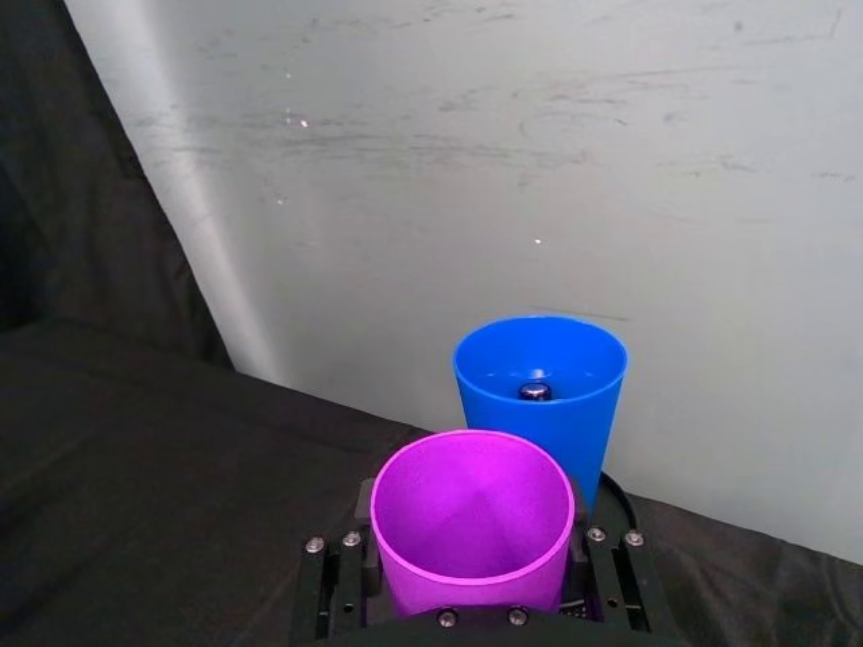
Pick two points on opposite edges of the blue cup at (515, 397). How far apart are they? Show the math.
Actual size: about 5.8 cm
Opposite edges: (458, 384), (612, 420)
Size in the image = sqrt((612 - 458)^2 + (420 - 384)^2) = 158 px
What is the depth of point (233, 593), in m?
0.325
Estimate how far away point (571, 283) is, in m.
0.623
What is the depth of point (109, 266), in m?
0.782
